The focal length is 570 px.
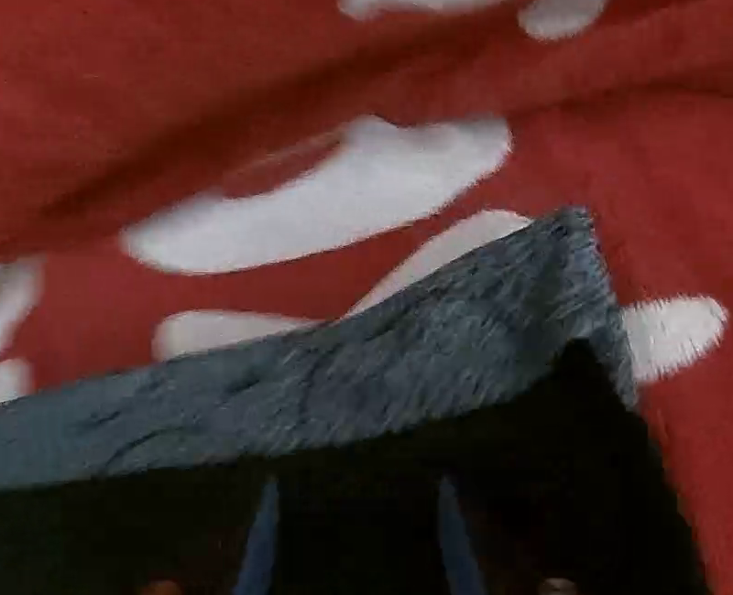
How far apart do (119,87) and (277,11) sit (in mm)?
50

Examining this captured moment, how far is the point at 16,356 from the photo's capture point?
8.87 inches

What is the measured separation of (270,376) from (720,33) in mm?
169

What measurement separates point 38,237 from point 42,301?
0.118 ft

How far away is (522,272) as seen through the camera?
0.131 metres

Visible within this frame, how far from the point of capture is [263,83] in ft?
0.501

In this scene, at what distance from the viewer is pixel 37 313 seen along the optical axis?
224mm

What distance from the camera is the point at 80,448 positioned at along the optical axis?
0.166 meters

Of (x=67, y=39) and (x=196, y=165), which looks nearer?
(x=67, y=39)

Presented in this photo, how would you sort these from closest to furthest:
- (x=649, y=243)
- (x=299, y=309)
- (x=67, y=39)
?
(x=67, y=39), (x=649, y=243), (x=299, y=309)

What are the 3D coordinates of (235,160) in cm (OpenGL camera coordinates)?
(-4.4, 4.7, -18.8)

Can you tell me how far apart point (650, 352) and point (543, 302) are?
0.038 m

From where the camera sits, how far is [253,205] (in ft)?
0.635

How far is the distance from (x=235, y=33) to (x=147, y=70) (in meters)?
0.026

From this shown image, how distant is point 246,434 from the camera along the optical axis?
0.152 m

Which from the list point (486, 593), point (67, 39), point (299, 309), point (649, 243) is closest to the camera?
point (486, 593)

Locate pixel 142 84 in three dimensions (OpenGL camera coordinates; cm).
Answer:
(-6.2, 6.0, -14.2)

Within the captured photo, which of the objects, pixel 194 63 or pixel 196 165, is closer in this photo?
pixel 194 63

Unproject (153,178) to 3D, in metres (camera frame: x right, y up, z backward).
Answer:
(-0.074, 0.043, -0.187)

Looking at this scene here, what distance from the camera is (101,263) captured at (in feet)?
0.703

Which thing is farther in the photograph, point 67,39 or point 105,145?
point 105,145

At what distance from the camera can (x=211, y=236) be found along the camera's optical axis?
19.8 cm

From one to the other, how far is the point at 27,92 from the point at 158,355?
106 mm
